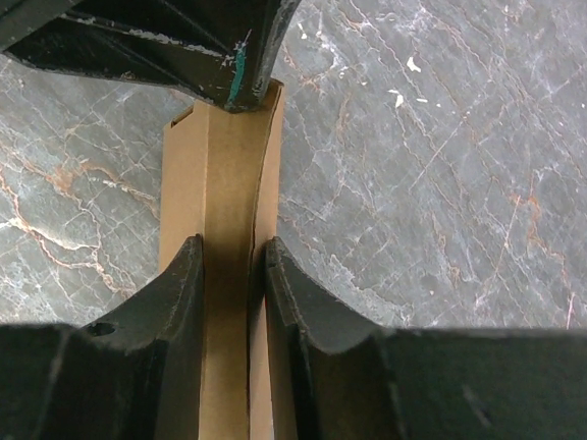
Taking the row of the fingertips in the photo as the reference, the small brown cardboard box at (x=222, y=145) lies above it.
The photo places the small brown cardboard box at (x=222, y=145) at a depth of 6 inches.
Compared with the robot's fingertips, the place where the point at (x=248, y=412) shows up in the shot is lower.
